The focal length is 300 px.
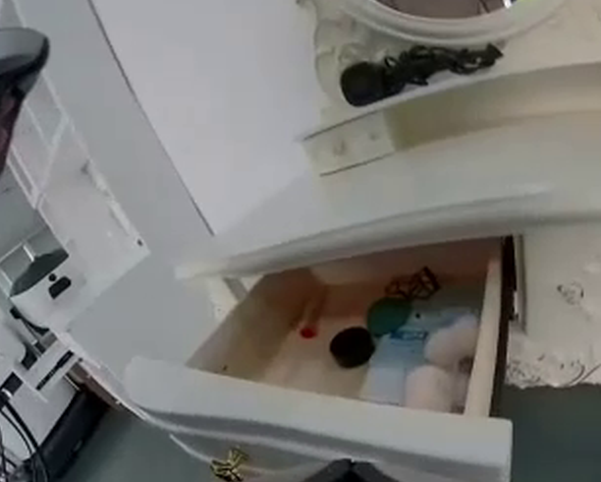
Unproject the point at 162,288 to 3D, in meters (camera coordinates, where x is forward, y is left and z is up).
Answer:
(0.959, 0.460, -0.139)

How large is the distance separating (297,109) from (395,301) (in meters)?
0.549

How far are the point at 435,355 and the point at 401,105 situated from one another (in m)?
0.437

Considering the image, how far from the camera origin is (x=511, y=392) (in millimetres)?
250

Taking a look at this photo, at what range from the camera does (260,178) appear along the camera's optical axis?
2.913ft

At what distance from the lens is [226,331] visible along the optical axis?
0.358 m

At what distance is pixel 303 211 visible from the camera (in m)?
0.407

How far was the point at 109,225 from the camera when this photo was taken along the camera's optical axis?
146.1 cm

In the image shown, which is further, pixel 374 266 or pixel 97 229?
pixel 97 229

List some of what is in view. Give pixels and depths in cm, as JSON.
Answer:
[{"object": "drawer", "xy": [356, 335], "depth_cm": 31.8}]

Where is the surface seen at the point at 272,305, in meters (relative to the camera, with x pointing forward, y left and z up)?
(0.415, 0.042, -0.090)

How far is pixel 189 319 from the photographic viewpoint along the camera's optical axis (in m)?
1.010

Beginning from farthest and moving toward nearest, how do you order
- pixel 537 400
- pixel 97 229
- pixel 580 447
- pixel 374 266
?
pixel 97 229 → pixel 374 266 → pixel 537 400 → pixel 580 447

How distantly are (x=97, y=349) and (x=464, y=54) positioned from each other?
106.9 centimetres

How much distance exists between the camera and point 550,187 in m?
0.172

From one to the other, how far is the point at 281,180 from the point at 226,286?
0.449 meters

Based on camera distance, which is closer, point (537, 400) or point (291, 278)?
point (537, 400)

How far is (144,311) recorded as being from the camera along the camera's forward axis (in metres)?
0.897
